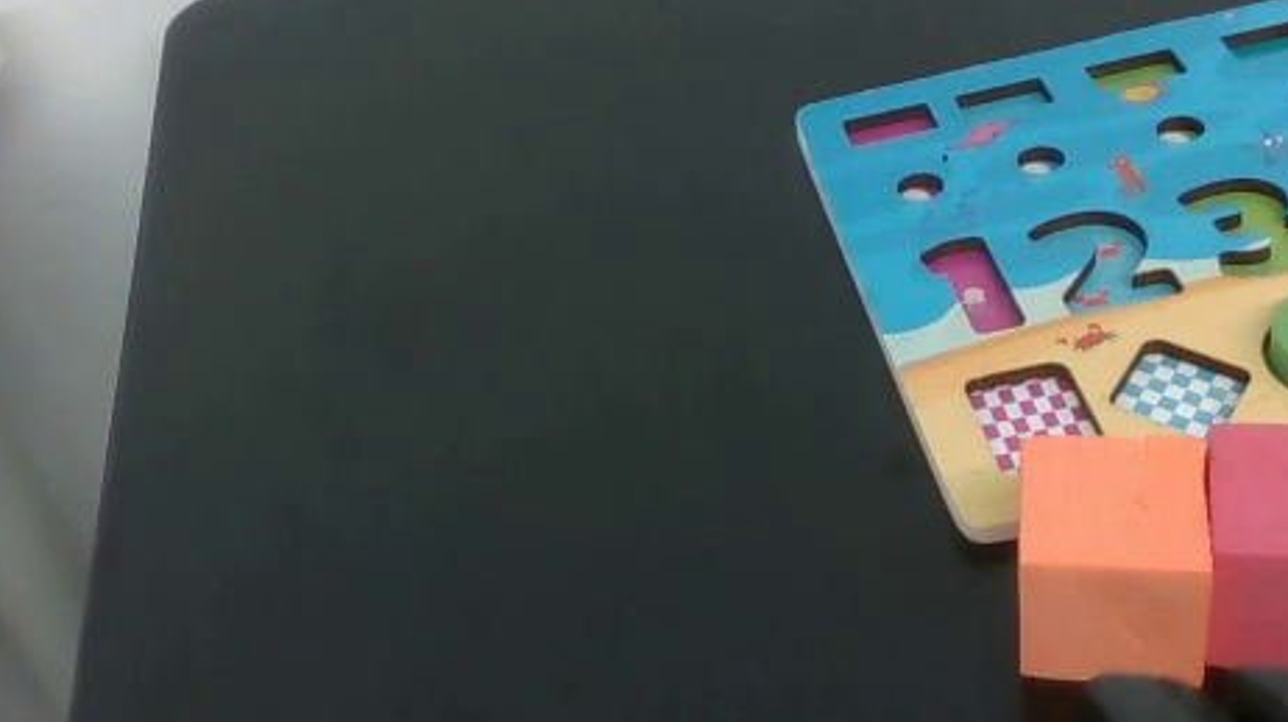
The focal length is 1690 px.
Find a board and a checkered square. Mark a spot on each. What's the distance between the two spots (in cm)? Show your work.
Board: at (1083, 224), depth ≈ 44.8 cm
Checkered square: at (1038, 405), depth ≈ 40.1 cm
Offset in the image plane ≈ 5.3 cm
Depth offset = 44.8 - 40.1 = 4.7 cm
Total distance = √(offset in the image plane² + depth offset²) = √(5.3² + 4.7²) = 7.1 cm
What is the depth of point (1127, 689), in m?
0.110
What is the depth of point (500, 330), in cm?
45.9
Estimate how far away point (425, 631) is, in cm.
38.0
